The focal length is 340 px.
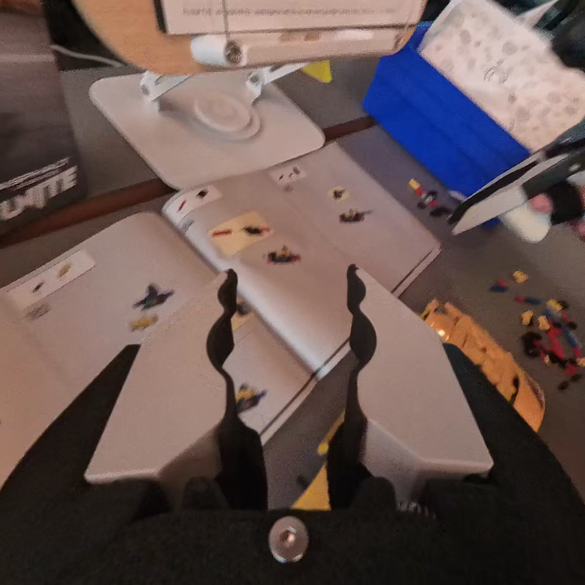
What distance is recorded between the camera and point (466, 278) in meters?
0.40

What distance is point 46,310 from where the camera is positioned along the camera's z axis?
0.737ft

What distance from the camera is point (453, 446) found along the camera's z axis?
6.5 centimetres

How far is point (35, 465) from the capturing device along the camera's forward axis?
0.06 meters

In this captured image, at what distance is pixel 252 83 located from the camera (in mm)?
429

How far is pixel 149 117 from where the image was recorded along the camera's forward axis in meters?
0.35

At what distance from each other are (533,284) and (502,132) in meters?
0.20

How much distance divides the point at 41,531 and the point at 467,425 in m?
0.08

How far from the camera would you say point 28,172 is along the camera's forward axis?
9.06 inches

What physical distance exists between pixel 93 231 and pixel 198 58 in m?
0.15

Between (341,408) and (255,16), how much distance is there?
0.28 m

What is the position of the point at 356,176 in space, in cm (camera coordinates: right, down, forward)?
(8.1, -14.4, 43.0)

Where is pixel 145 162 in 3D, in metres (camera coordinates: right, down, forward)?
(-0.138, -0.121, 0.326)

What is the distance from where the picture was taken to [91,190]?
0.956ft

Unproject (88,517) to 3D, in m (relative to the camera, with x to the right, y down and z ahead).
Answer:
(-0.033, 0.037, 0.055)

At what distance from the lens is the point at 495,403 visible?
75mm

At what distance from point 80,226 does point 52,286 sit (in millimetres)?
62

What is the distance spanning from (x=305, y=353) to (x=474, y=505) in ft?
0.67
